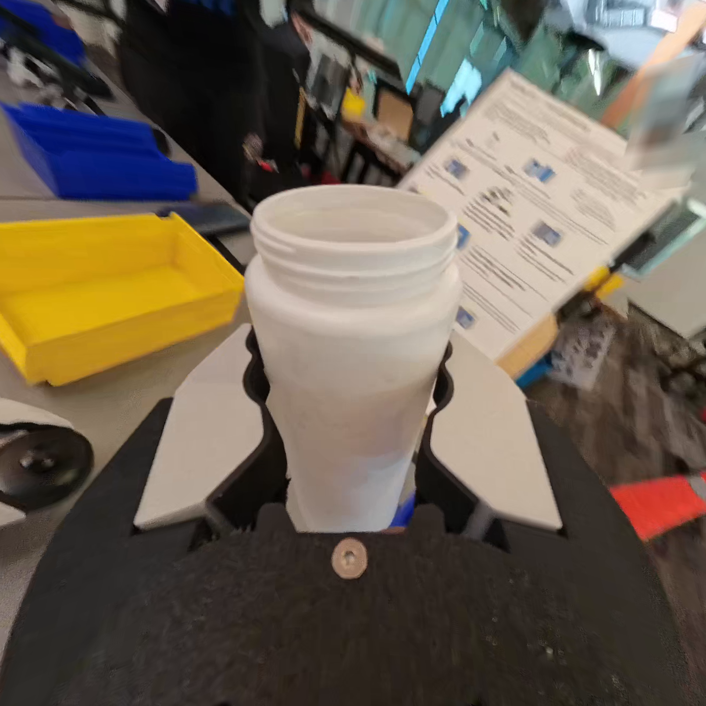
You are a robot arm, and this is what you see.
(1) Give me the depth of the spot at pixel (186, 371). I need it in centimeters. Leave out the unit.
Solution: 46.7
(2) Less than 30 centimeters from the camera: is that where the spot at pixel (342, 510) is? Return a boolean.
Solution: True
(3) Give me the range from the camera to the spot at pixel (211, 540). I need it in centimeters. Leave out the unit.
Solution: 6.2
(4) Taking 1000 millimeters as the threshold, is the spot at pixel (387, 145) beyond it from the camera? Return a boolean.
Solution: True
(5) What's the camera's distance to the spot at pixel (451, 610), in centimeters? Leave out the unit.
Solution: 4.4
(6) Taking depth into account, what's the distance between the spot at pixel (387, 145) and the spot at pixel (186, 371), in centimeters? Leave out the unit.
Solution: 256.8
